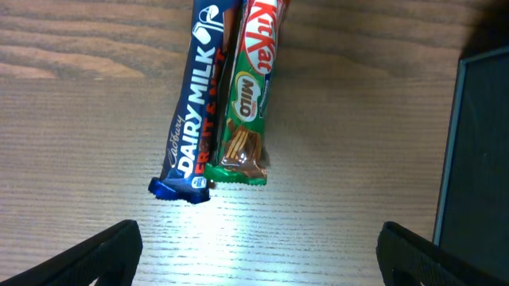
1. What's the remaining forward stroke to the KitKat Milo bar at pixel (235, 167)? No need to be exact. Write numbers in words.
Sixty-one millimetres
2. To grab the KitKat Milo bar at pixel (235, 167), do I steer left or right?
Left
